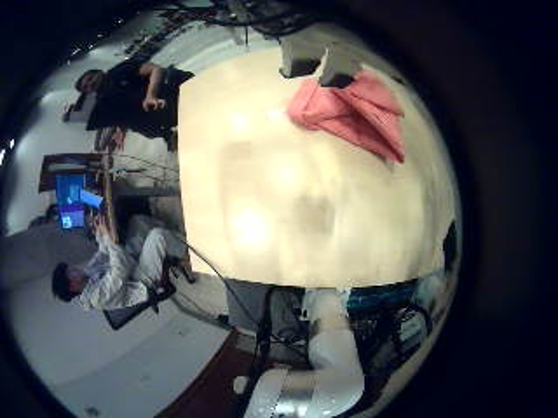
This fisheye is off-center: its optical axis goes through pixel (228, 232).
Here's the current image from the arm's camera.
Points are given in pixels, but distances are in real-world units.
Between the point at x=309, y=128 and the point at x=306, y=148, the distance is 0.051 meters.
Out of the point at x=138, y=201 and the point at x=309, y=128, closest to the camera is the point at x=309, y=128.
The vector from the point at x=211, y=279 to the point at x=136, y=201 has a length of 1.621 meters.
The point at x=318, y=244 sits 0.251 meters from the camera.
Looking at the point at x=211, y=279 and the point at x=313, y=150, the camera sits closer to the point at x=313, y=150.
